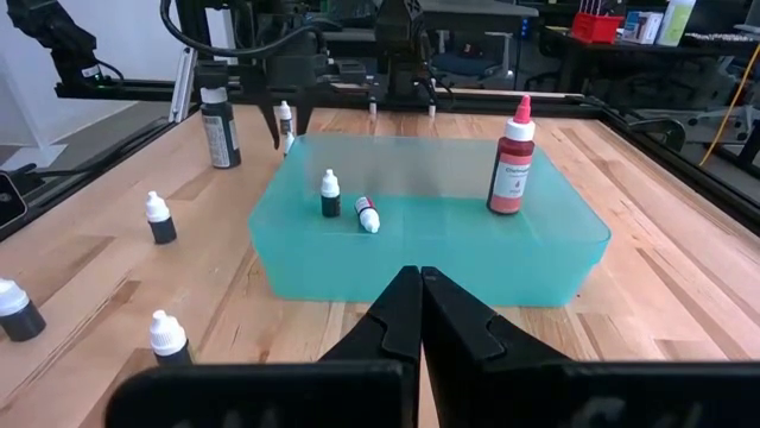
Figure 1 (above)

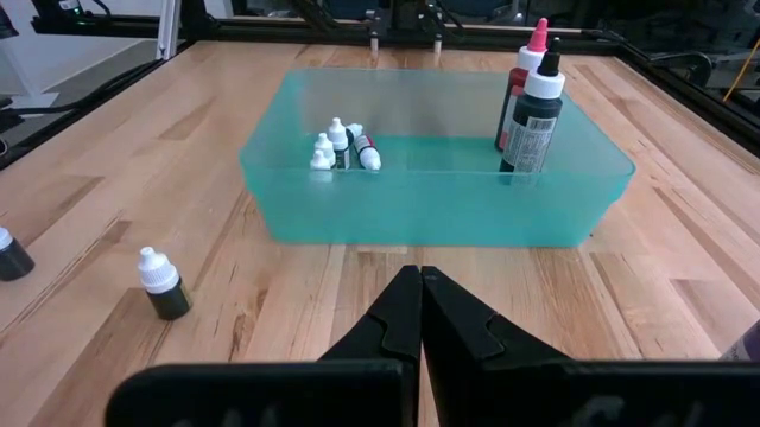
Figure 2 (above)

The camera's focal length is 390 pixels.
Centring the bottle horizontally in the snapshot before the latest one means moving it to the left.
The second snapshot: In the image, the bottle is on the right.
